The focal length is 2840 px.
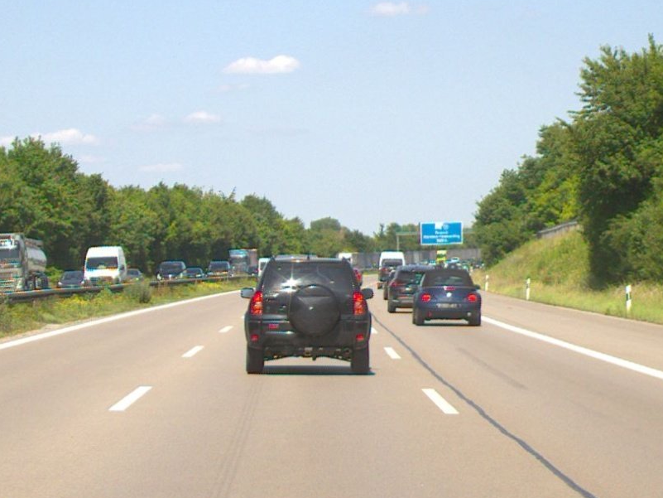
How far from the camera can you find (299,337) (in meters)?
38.1

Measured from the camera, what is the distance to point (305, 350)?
127 ft

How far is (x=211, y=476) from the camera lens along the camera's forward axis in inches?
797

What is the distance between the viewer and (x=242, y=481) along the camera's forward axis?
19.8 metres

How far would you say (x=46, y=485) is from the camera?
1937 centimetres

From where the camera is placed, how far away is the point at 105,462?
70.4 ft

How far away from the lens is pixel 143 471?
67.3ft

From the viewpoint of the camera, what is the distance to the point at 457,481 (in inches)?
789
